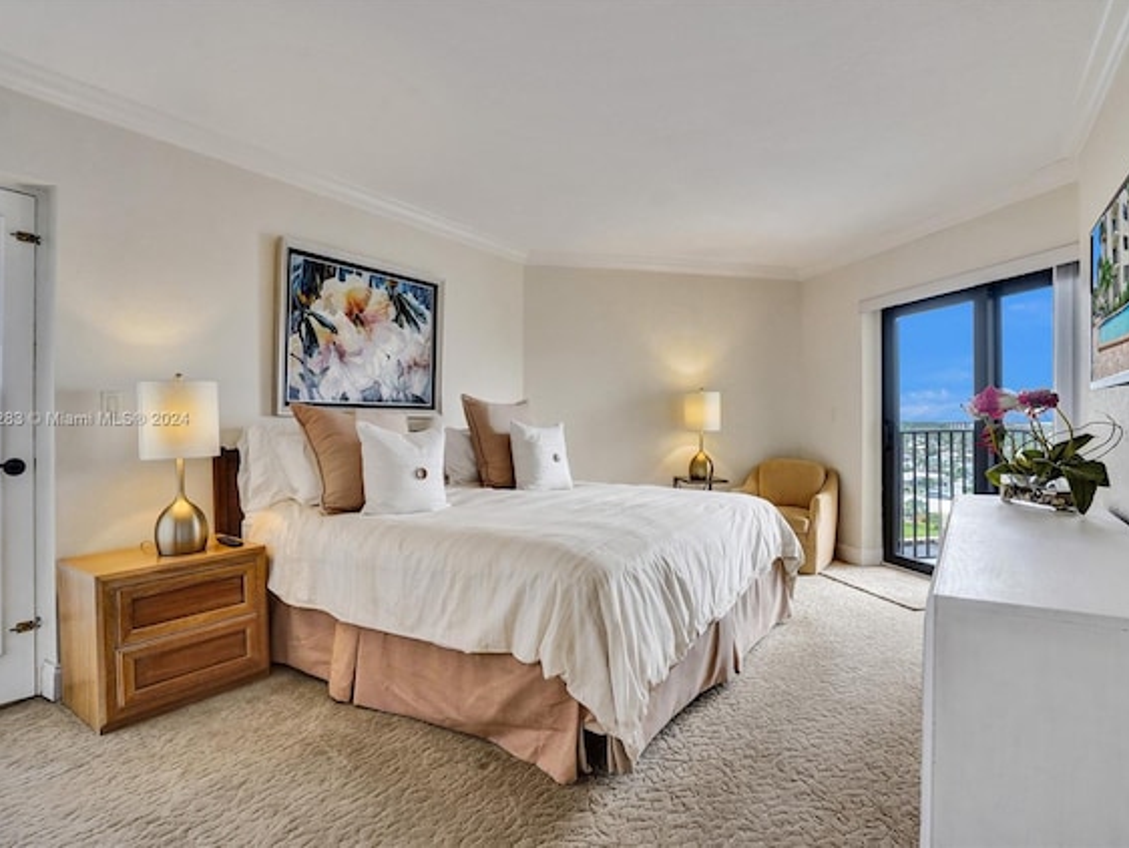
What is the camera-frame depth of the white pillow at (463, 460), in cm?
356.4
